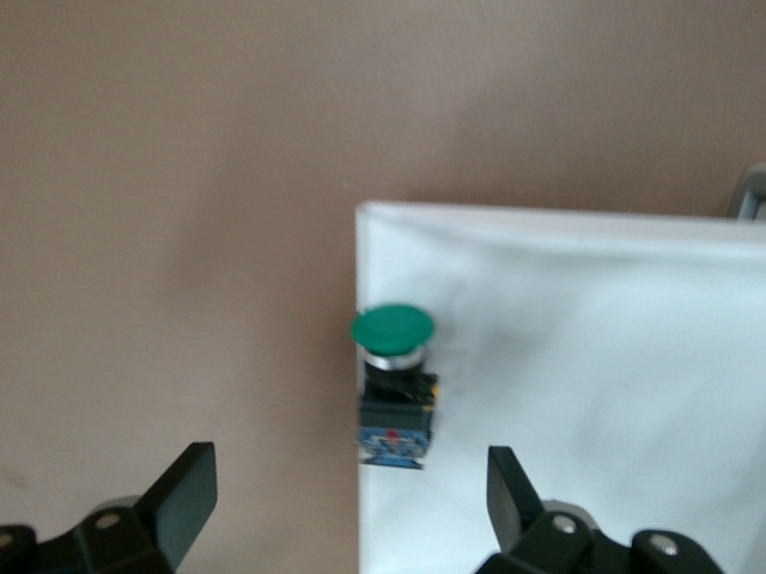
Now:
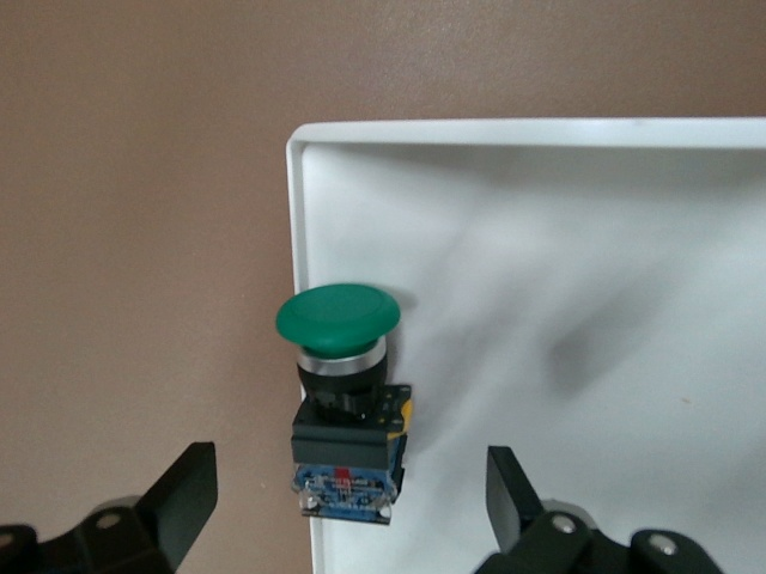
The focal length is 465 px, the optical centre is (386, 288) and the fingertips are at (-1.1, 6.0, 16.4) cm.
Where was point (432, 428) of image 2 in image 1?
[451, 404]
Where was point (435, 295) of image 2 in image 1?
[453, 312]
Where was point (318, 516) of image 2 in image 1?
[373, 463]
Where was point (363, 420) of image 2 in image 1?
[407, 398]
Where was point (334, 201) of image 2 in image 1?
[389, 250]
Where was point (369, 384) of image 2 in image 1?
[411, 373]
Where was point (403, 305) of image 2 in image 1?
[435, 320]
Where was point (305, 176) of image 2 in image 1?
[370, 233]
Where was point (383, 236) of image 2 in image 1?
[422, 272]
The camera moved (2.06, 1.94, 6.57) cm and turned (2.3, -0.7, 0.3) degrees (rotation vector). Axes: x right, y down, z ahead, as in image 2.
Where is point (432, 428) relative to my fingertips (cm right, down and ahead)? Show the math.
In image 1: (451, 404)
Lens distortion: small
Without the rotation = (451, 404) rotated by (-2.3, 0.7, -0.3) degrees = (458, 424)
Shift in x = 458 − 432 = 26 px
Pixels from centre = 458 − 386 = 72 px
Depth = (focal length × move right − pixels from centre × move ahead) ÷ shift = (465 × 2.06 − 72 × 6.57) ÷ 26 = (957.9 − 473.04) ÷ 26 = 484.86 ÷ 26 = 18.6 cm
Right of the camera = (x − centre x) × depth ÷ focal length = (432 − 386) × 18.6 ÷ 465 = 1.8 cm
Down from the camera = (y − centre y) × depth ÷ focal length = (428 − 288) × 18.6 ÷ 465 = 5.6 cm
From the fingertips = (right, down, depth) − fingertips = (1.8, 5.6, 18.6) − (-1.1, 6.0, 16.4) = (2.9, -0.4, 2.2) cm
Would closing now pinch that exact spot? no
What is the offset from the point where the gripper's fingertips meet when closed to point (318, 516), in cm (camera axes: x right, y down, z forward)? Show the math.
In image 1: (373, 463)
Lens distortion: small
Without the rotation = (373, 463) rotated by (-2.3, 0.7, -0.3) degrees = (380, 485)
Shift in x = 380 − 318 = 62 px
Pixels from centre = 380 − 386 = -6 px
Depth = (focal length × move right − pixels from centre × move ahead) ÷ shift = (465 × 2.06 − (-6) × 6.57) ÷ 62 = (957.9 − (-39.42)) ÷ 62 = 997.32 ÷ 62 = 16.1 cm
Right of the camera = (x − centre x) × depth ÷ focal length = (318 − 386) × 16.1 ÷ 465 = -2.4 cm
Down from the camera = (y − centre y) × depth ÷ focal length = (516 − 288) × 16.1 ÷ 465 = 7.9 cm
From the fingertips = (right, down, depth) − fingertips = (-2.4, 7.9, 16.1) − (-1.1, 6.0, 16.4) = (-1.3, 1.9, -0.3) cm
Would closing now pinch that exact spot? no
